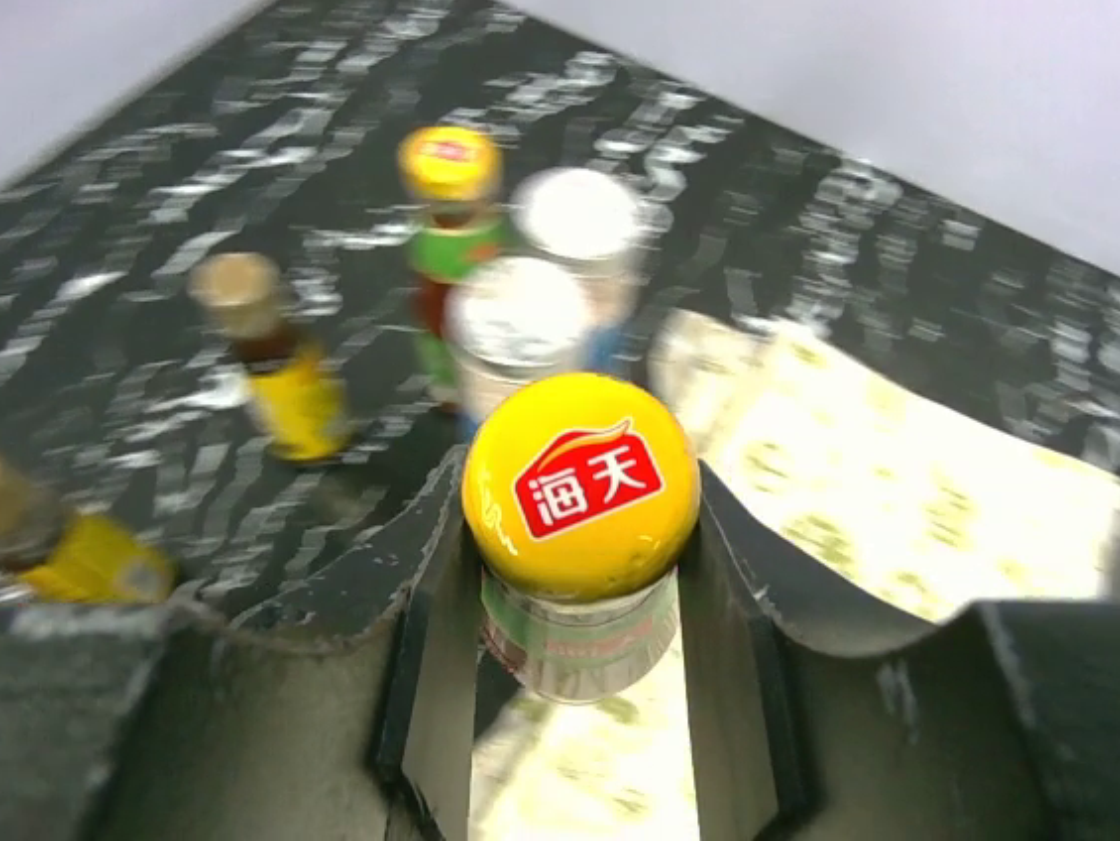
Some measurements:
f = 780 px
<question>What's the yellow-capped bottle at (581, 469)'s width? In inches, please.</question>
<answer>1.2 inches</answer>
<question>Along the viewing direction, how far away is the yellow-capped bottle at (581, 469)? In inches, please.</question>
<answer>4.1 inches</answer>
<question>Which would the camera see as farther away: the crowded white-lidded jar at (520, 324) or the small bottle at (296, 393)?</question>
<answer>The small bottle</answer>
